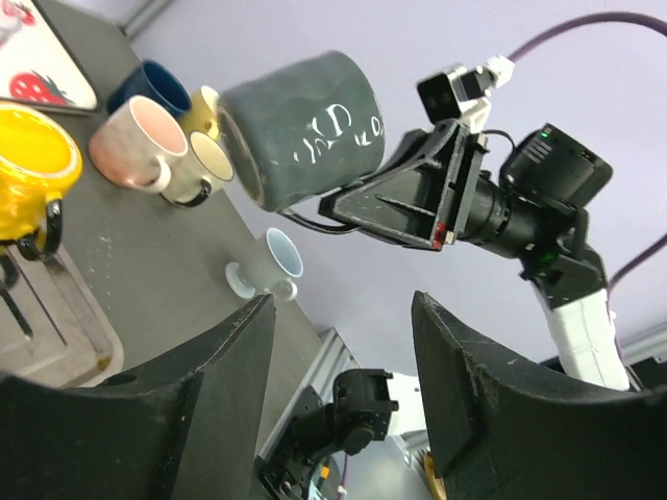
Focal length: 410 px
Q: For the yellow mug seen at (40, 156), the stationary target, which direction must the grey mug seen at (302, 129) be moved horizontally in the image?
A: left
Q: Does a forward move of 25 cm take the gripper's fingertips past the yellow mug seen at (40, 156)? Yes or no?
A: yes
